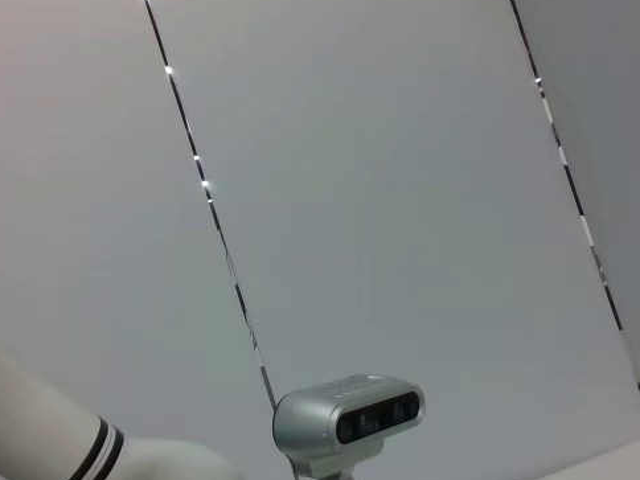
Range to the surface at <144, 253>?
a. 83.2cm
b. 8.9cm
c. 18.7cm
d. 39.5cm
a.

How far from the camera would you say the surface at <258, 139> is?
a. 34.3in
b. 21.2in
a.

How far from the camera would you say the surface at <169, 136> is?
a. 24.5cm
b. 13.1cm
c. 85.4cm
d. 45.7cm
c.

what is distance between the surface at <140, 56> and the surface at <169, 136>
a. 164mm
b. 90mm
b.

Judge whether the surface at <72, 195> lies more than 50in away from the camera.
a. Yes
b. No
b.

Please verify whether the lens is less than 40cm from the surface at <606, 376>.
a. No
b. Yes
a.

